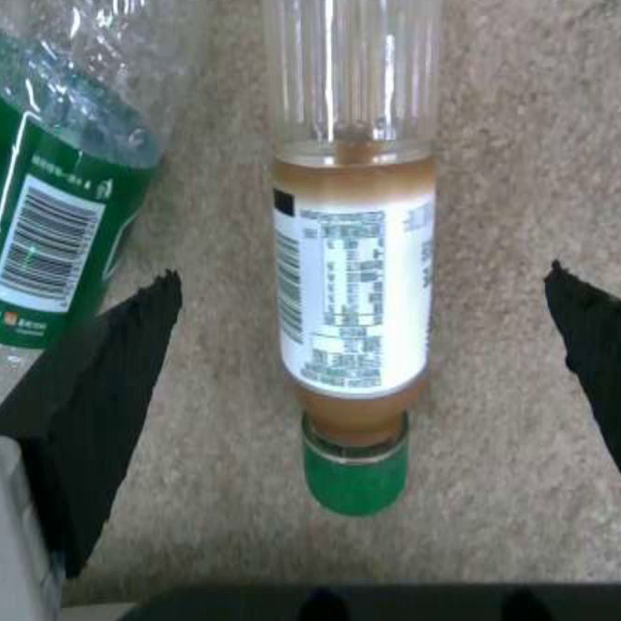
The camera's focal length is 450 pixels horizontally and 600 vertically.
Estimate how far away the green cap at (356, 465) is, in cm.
15.9
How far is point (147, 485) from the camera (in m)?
0.222
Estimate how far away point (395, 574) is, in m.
0.224
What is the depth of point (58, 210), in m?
0.128
